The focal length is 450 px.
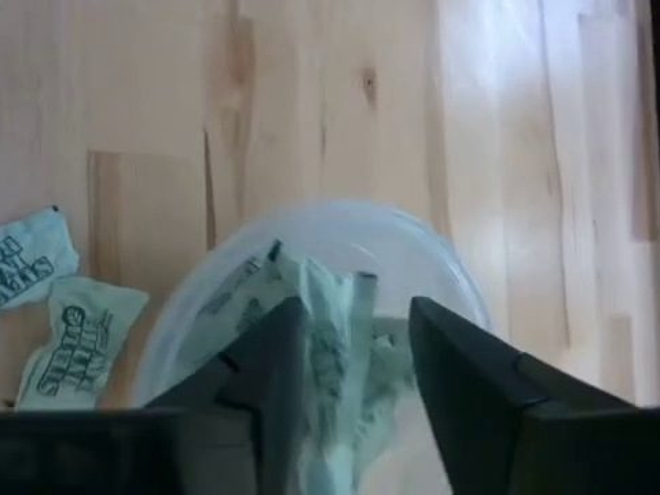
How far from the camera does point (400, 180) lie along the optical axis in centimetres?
23.1

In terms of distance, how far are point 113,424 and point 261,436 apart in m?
0.03

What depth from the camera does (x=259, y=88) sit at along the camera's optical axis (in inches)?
7.73

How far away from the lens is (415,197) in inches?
9.26

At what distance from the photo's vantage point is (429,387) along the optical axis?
9.2cm

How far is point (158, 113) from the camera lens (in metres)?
0.18

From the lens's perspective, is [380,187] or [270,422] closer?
[270,422]

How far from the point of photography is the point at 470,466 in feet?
0.25

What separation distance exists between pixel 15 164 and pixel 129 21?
0.228 ft

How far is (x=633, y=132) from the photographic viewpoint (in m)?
0.34

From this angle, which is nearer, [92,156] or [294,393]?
[294,393]

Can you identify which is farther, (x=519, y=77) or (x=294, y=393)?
(x=519, y=77)

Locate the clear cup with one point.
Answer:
(327, 261)

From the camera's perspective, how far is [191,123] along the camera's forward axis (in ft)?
0.59

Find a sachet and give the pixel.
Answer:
(330, 337)

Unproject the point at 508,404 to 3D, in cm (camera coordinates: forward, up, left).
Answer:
(6.3, -2.2, -2.5)

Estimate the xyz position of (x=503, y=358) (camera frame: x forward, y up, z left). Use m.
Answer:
(0.074, -0.018, -0.029)

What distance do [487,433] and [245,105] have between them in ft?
0.54

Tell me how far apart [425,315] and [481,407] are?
0.03 m
